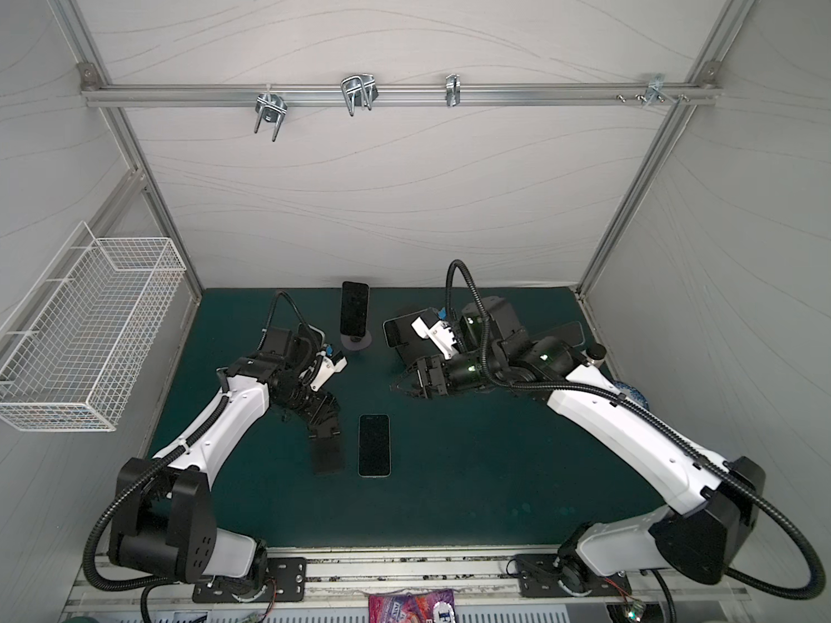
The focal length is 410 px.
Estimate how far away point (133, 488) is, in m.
0.411
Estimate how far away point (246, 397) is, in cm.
56.2
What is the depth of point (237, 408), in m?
0.540
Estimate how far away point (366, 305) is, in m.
1.033
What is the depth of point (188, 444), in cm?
46.3
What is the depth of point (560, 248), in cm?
118.0
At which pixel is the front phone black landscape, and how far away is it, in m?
(377, 450), 0.900 m
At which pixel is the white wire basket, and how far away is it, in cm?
(75, 352), 69.9 cm
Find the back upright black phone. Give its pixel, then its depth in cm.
(354, 305), 105.5 cm
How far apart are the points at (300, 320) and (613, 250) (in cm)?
90.1
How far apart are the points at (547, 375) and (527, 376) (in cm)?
2.6
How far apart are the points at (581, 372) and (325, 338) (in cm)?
53.3
